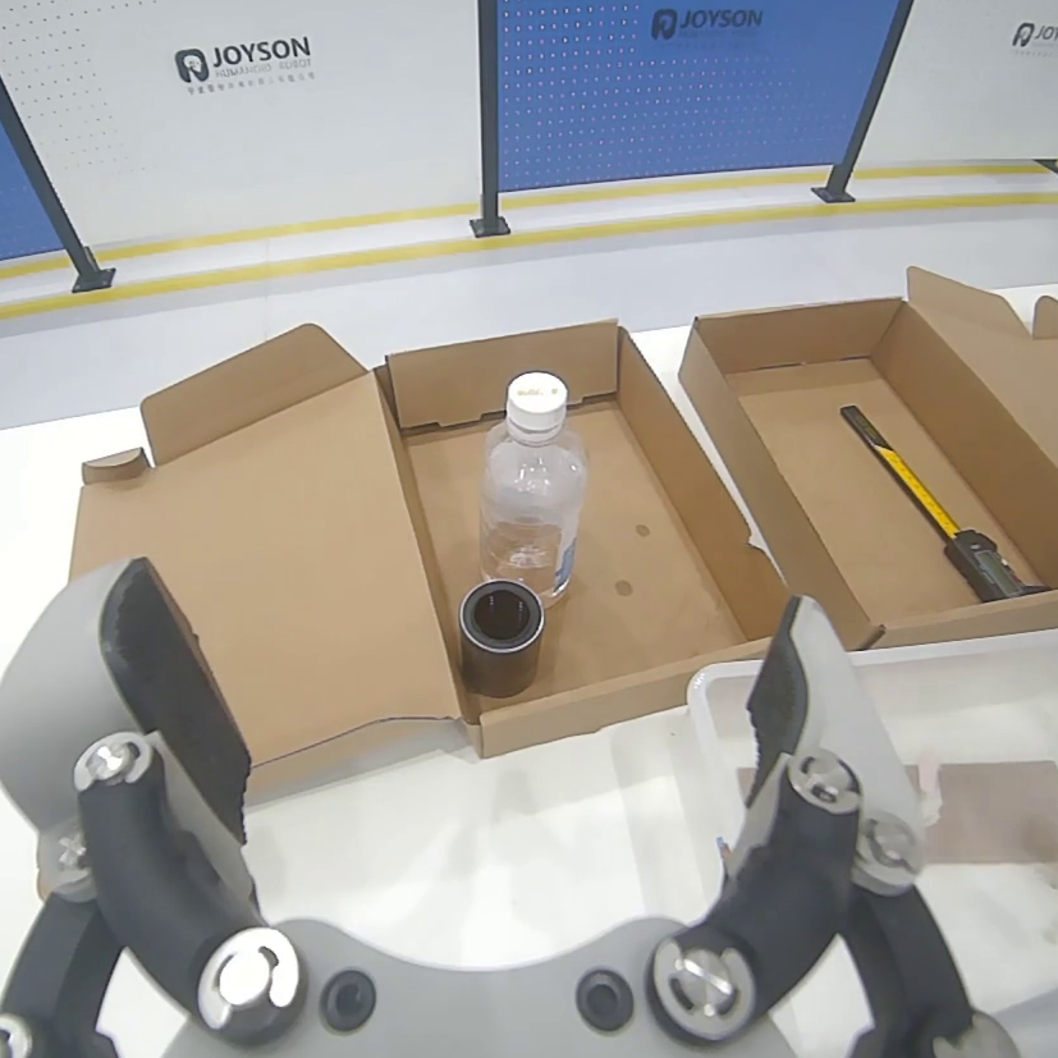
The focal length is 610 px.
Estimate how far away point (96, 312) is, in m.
2.11
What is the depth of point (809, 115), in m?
2.23
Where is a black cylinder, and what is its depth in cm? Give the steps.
Pixel: (503, 618)
Edges: (461, 639), (540, 639)
Size in pixels = 540 − 461 = 79 px
True size ≈ 4.6 cm
Distance = focal length × true size ÷ size in pixels = 610 × 4.6 ÷ 79 = 35.5 cm
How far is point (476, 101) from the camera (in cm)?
202.1
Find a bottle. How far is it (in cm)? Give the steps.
Pixel: (531, 454)
Edges: (483, 482), (583, 492)
Size in pixels = √((583 − 483)² + (492 − 482)²) = 100 px
True size ≈ 5.7 cm
Distance = focal length × true size ÷ size in pixels = 610 × 5.7 ÷ 100 = 34.8 cm
